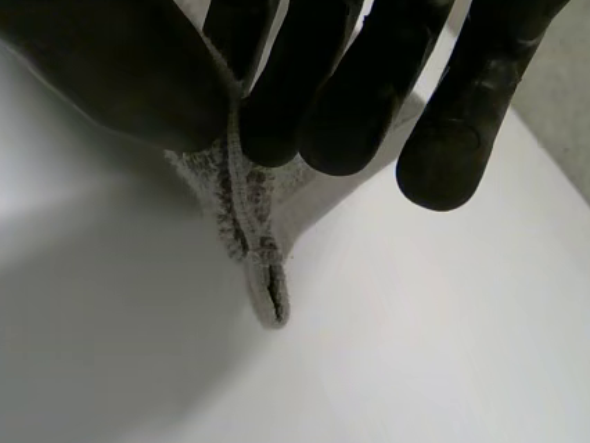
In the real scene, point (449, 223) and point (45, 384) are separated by 30 centimeters, point to point.
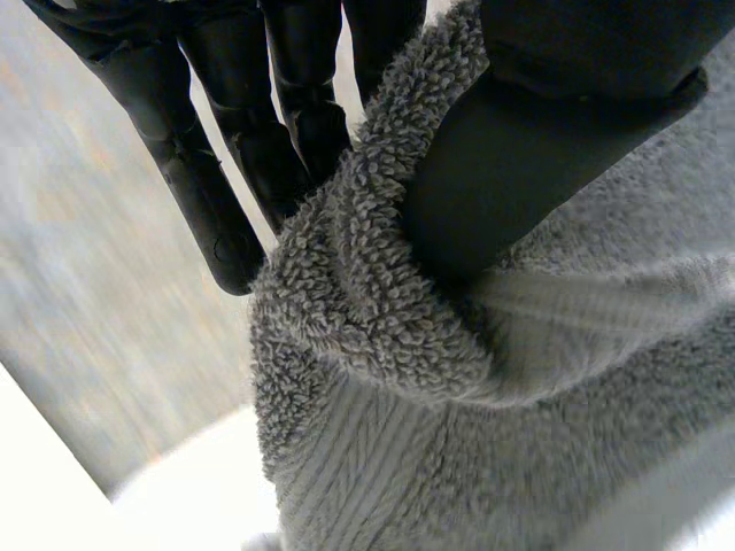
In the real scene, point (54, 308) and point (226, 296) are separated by 24 centimeters, point to point.
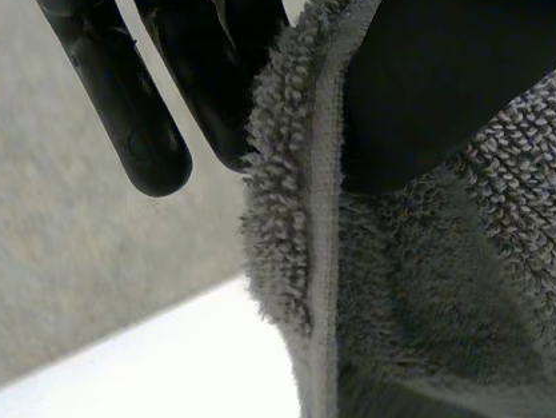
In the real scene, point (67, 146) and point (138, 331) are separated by 24 centimeters, point to point.
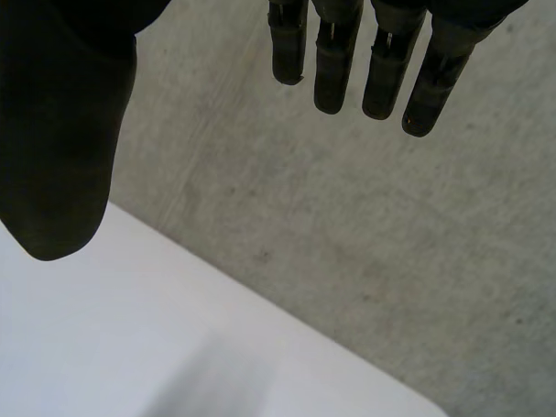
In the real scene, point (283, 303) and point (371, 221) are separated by 23 centimeters, point to point.
